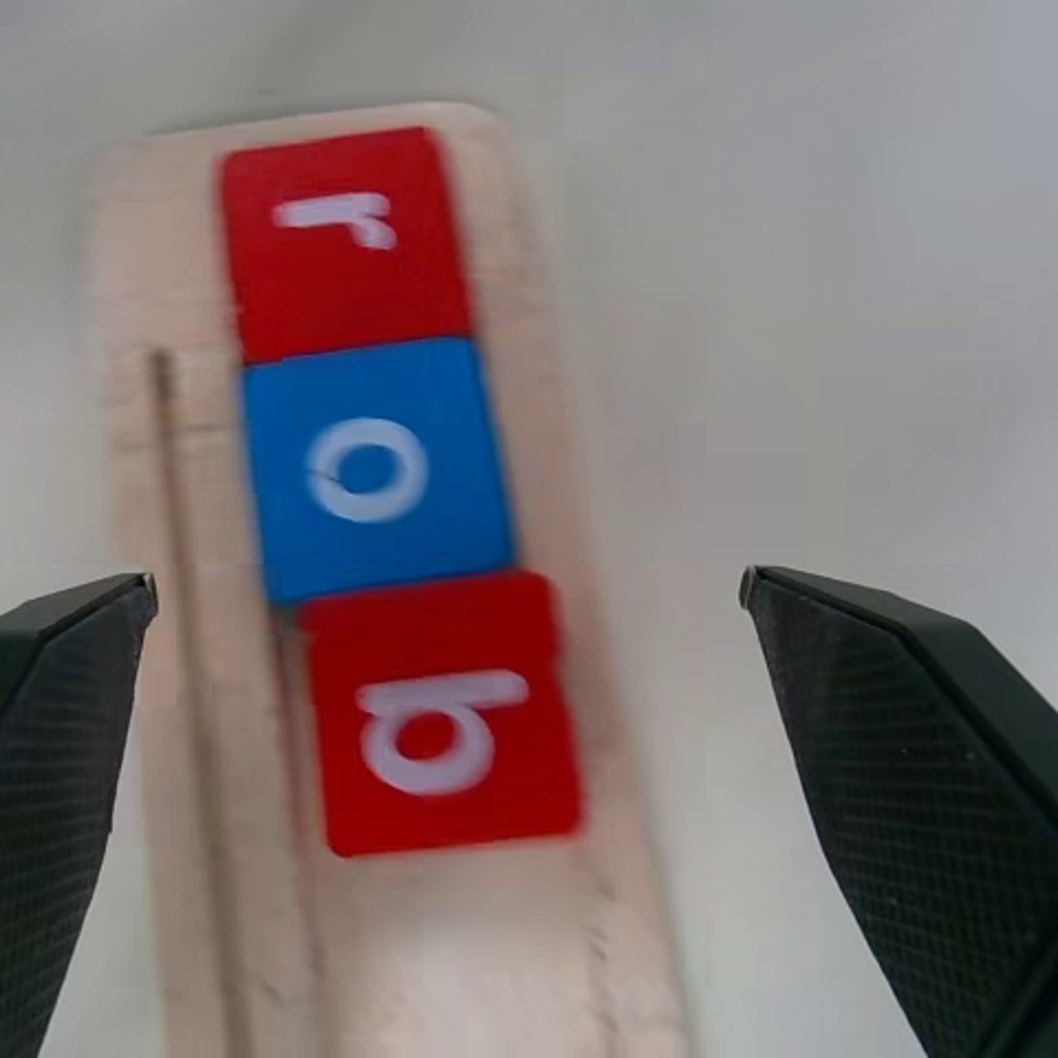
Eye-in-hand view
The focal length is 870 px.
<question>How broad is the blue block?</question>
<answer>About 3.2 centimetres.</answer>
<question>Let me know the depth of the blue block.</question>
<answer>About 11.2 centimetres.</answer>
